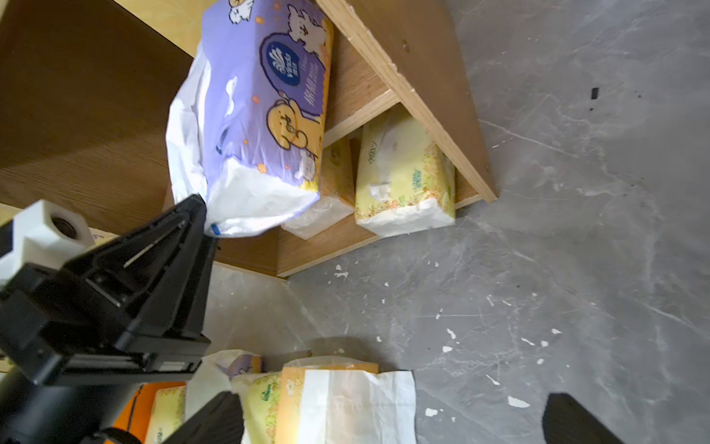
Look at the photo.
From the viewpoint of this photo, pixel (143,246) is 20.7 centimeters away.
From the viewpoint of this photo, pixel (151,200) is 36.0 centimeters away.
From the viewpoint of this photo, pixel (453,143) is 23.5 centimeters away.
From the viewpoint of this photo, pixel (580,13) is 31.2 centimeters away.
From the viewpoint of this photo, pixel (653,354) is 20.3 centimeters away.
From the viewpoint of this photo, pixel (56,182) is 30.6 centimeters away.
